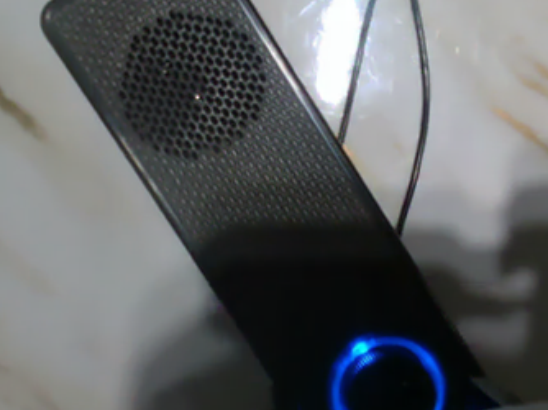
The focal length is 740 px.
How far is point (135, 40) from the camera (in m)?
0.23
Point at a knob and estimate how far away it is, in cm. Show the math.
Location: (388, 392)
Edges: (330, 390), (443, 396)
Span in pixels = sqrt((443 - 330)^2 + (396 - 390)^2) = 113 px
True span ≈ 3.5 cm
Distance from the camera = focal length * true span / span in pixels = 740 * 3.5 / 113 = 22.9 cm
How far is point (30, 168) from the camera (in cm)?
29.3
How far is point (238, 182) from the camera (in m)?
0.23
